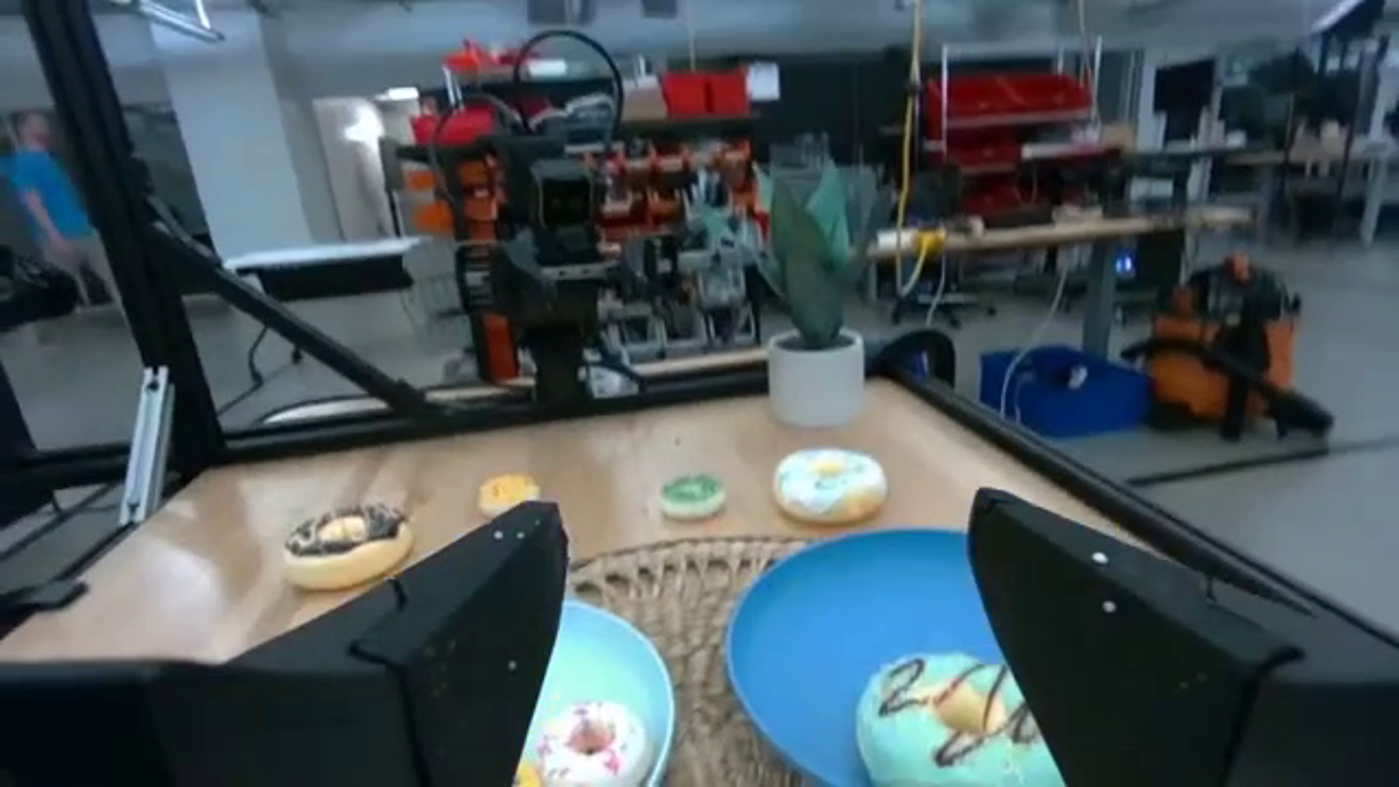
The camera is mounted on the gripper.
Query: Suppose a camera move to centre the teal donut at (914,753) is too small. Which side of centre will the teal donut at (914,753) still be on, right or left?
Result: right
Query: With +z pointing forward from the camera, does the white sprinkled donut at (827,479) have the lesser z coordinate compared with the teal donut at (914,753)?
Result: no
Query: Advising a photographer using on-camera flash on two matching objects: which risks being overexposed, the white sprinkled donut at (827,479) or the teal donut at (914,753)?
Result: the teal donut
